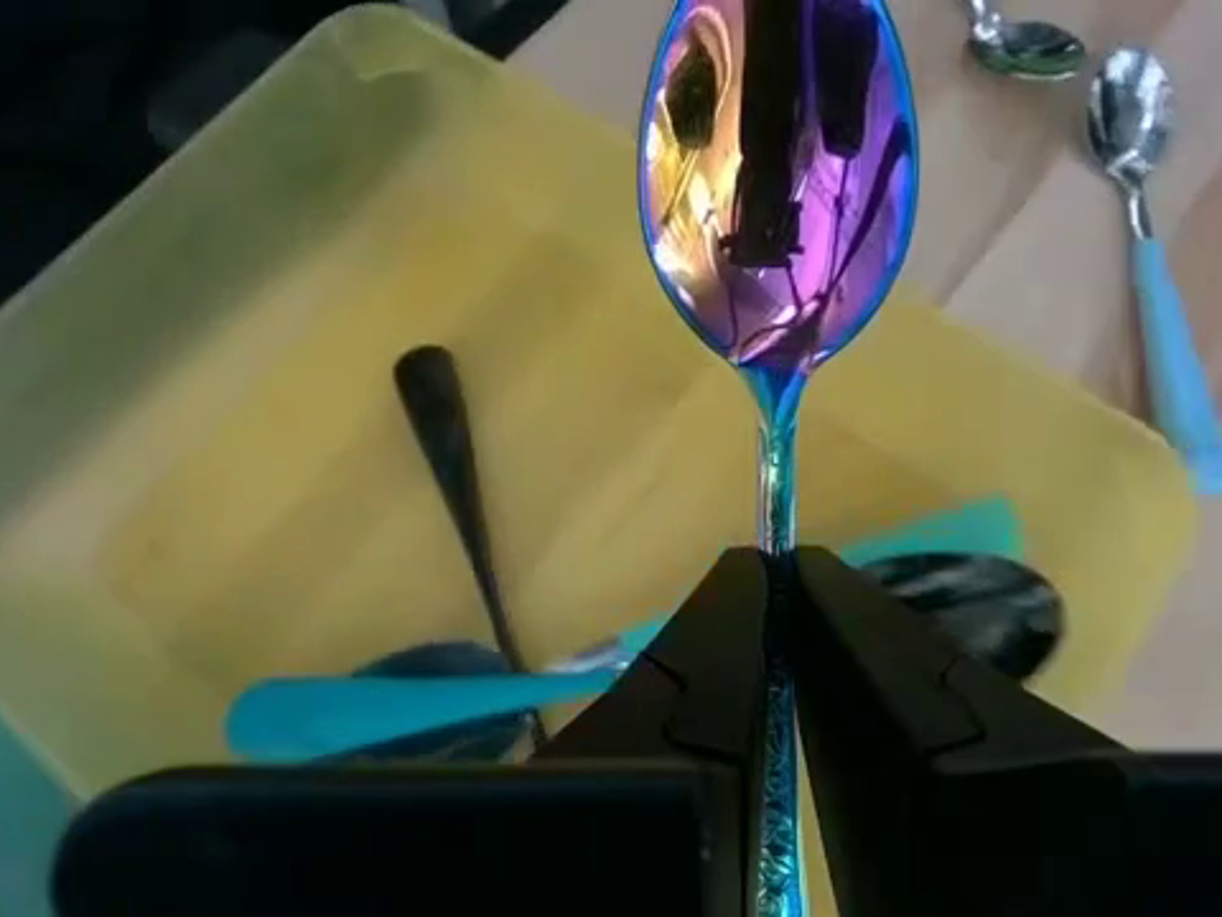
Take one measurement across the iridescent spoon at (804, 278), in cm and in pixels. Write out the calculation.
Actual size ≈ 2.7 cm
Edges: (660, 278), (894, 278)
Size in the image = 894 - 660 = 234 px
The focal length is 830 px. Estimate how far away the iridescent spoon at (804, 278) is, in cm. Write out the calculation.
Depth = focal length * actual size / size in the image = 830 * 2.7 / 234 = 9.6 cm
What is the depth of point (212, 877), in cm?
3.7
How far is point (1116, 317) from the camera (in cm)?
25.6
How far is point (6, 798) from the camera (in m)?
0.217
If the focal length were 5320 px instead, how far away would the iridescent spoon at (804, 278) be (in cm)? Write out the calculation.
Depth = focal length * actual size / size in the image = 5320 * 2.7 / 234 = 61.4 cm
